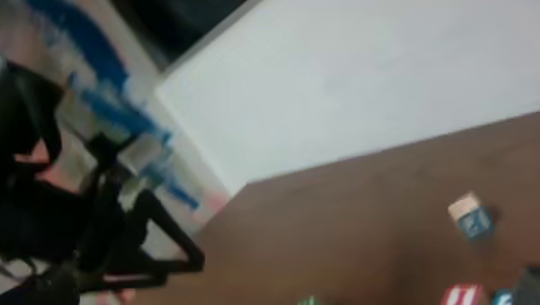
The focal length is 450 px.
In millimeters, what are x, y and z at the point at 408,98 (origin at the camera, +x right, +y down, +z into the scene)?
(232, -90, 736)

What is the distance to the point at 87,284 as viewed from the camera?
0.321 metres

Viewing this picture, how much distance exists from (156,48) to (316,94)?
490 mm

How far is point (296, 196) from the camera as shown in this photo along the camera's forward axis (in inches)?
35.46

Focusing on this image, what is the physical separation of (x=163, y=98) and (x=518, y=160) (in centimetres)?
89.7

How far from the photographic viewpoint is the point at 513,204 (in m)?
0.472

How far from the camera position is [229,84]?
3.365 ft

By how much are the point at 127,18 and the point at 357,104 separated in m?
0.667

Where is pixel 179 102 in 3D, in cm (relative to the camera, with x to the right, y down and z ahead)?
(-23.9, -13.3, 119.8)

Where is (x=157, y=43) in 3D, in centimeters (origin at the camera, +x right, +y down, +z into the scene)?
(-28.1, -27.4, 112.6)

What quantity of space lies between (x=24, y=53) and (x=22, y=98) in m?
0.834

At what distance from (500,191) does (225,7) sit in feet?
2.082

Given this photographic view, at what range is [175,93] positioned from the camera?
118.2 centimetres

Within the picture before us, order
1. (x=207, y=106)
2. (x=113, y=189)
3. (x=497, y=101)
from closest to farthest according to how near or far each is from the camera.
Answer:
(x=113, y=189) → (x=497, y=101) → (x=207, y=106)

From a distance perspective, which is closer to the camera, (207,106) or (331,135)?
(331,135)

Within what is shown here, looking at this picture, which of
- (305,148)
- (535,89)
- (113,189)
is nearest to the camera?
(113,189)

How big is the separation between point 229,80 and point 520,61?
0.609 metres

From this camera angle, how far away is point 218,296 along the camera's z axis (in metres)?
0.735

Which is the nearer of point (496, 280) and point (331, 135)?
point (496, 280)

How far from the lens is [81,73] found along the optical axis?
1083mm

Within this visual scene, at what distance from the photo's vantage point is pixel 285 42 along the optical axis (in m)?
0.845

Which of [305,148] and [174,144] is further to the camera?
[174,144]

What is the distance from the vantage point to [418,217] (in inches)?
22.38
